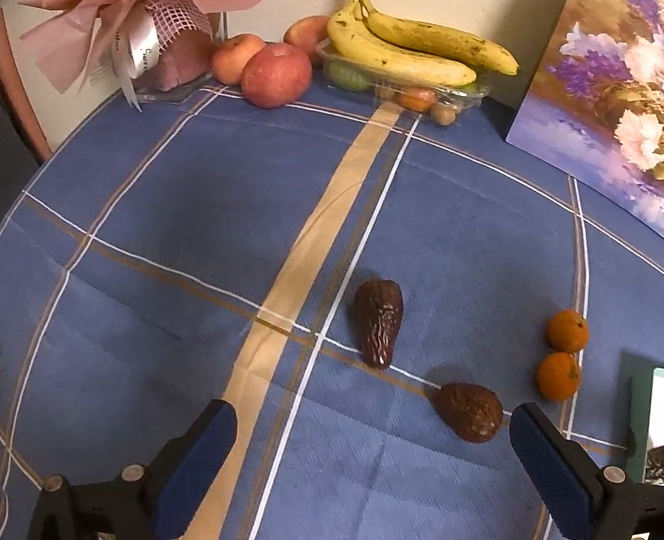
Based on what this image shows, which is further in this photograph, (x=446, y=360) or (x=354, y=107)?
(x=354, y=107)

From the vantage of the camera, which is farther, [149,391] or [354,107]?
[354,107]

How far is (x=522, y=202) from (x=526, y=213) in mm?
12

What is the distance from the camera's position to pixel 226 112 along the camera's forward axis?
12.70 inches

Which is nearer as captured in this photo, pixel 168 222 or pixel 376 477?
pixel 376 477

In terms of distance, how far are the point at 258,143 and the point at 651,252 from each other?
1.534 ft

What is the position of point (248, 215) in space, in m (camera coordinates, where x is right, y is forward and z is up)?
(-0.066, 0.252, 0.043)

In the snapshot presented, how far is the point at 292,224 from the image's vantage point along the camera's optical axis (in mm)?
249

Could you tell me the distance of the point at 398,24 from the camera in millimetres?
283

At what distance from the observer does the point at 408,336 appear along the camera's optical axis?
8.29 inches

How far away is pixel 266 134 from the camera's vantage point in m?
0.30

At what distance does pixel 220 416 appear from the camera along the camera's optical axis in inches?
3.60

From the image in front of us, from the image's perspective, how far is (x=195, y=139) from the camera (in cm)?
30.1

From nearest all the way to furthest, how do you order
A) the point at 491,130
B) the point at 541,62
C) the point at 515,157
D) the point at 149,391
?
the point at 149,391, the point at 541,62, the point at 515,157, the point at 491,130

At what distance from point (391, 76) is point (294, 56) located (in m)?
0.10

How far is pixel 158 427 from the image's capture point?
0.18 m

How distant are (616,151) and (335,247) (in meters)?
0.34

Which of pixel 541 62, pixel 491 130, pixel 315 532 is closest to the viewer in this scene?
pixel 315 532

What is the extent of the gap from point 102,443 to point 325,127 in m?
0.33

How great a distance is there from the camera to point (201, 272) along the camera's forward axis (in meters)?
0.23

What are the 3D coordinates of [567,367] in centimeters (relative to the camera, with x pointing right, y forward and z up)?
(15.8, 17.4, -6.3)

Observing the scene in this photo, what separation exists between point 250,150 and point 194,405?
223 millimetres

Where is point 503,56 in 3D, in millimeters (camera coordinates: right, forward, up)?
(167, 256, 229)
